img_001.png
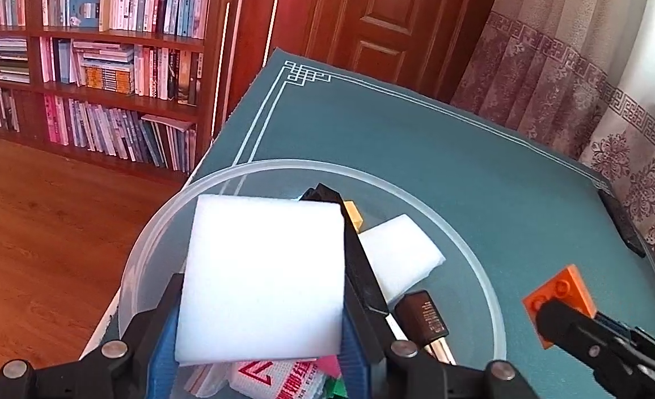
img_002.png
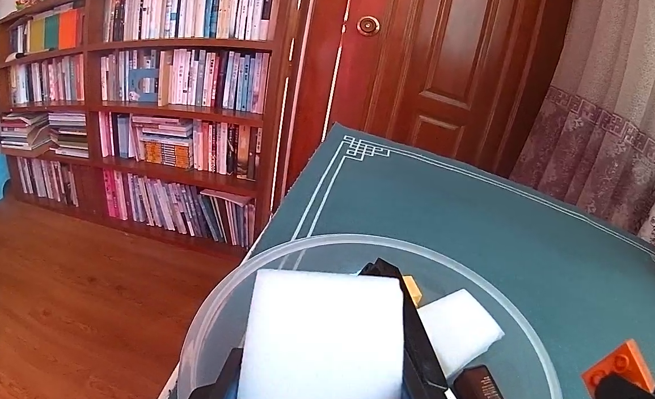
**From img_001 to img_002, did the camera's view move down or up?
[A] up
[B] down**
A

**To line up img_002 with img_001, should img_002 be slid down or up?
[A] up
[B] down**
A

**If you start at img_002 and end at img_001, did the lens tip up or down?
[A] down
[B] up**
A

